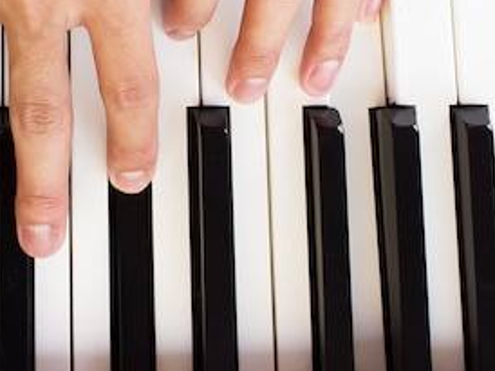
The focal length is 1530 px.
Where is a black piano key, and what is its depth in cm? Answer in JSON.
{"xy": [9, 261], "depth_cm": 51.3}
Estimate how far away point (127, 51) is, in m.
0.498
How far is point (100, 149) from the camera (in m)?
0.524
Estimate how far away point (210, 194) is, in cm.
52.0
